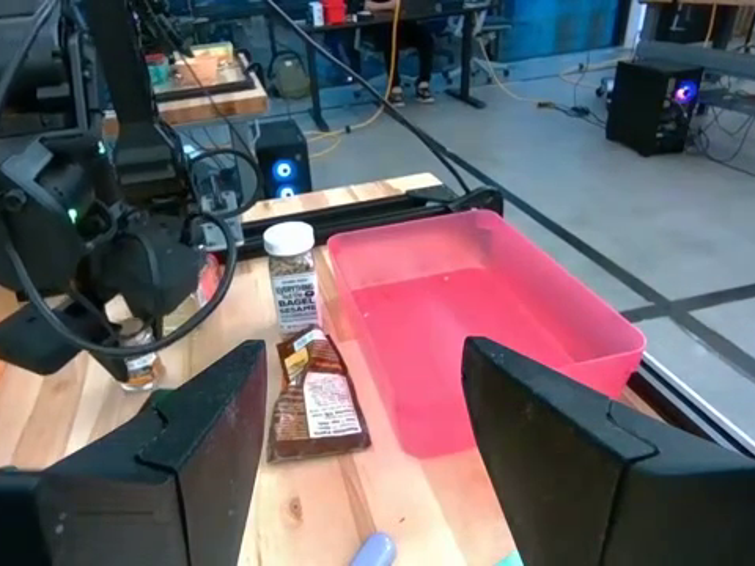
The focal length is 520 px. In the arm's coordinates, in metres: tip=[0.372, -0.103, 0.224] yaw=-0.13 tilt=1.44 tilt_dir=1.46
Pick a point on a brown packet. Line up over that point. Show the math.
Brown packet: pixel (316, 400)
Spot straight below the gripper: below the image
Gap right in the image ≈ -0.049 m
Gap up in the image ≈ 0.244 m
Image right, in the arm's axes = (cos(yaw), sin(yaw)) = (cos(-0.13), sin(-0.13)) = (0.992, -0.130)
Image up, in the arm's axes = (-sin(yaw), cos(yaw)) = (0.130, 0.992)
Move = gap right * image right + gap up * image up = -0.049 * (0.992, -0.130) + 0.244 * (0.130, 0.992) = (-0.017, 0.248) m
New position = tip + move = (0.372, -0.103) + (-0.017, 0.248) = (0.355, 0.145) m
Distance to move = sqrt((-0.017)^2 + 0.248^2) = 0.249 m
Lined up already (within 0.02 m)? 0.249 >= 0.02, so no
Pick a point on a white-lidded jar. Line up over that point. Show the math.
White-lidded jar: pixel (290, 275)
Spot straight below the gripper: below the image
Gap right in the image ≈ -0.066 m
Gap up in the image ≈ 0.336 m
Image right, in the arm's axes = (cos(yaw), sin(yaw)) = (cos(-0.13), sin(-0.13)) = (0.992, -0.130)
Image up, in the arm's axes = (-sin(yaw), cos(yaw)) = (0.130, 0.992)
Move = gap right * image right + gap up * image up = -0.066 * (0.992, -0.130) + 0.336 * (0.130, 0.992) = (-0.022, 0.342) m
New position = tip + move = (0.372, -0.103) + (-0.022, 0.342) = (0.350, 0.239) m
Distance to move = sqrt((-0.022)^2 + 0.342^2) = 0.343 m
Lined up already (within 0.02 m)? 0.343 >= 0.02, so no
